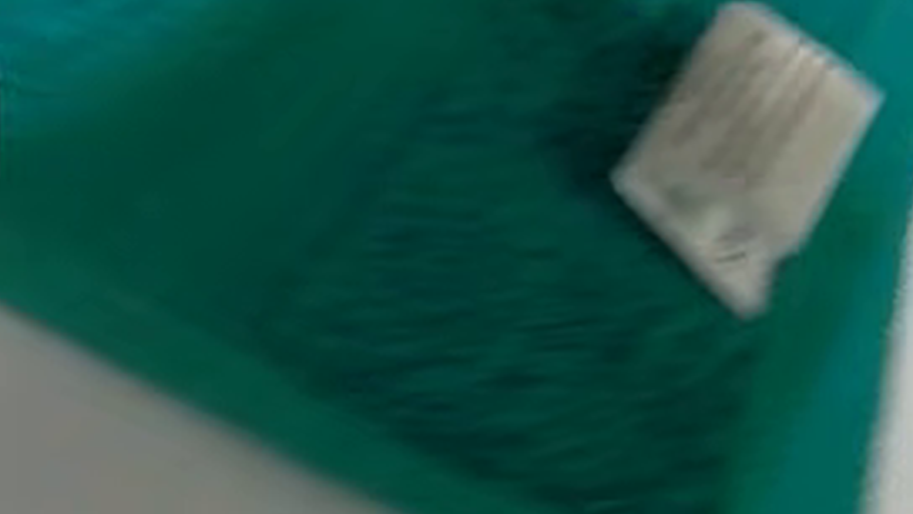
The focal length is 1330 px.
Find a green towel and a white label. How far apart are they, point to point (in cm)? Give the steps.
Green towel: pixel (330, 95), depth ≈ 16.1 cm
White label: pixel (740, 156), depth ≈ 16.7 cm
Offset in the image plane ≈ 5.1 cm
Depth offset = 16.7 − 16.1 = 0.6 cm
Straight-line distance = √(offset in the image plane² + depth offset²) = √(5.1² + 0.6²) = 5.1 cm
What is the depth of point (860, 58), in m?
0.21
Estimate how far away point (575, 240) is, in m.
0.16
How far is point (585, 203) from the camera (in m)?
0.17
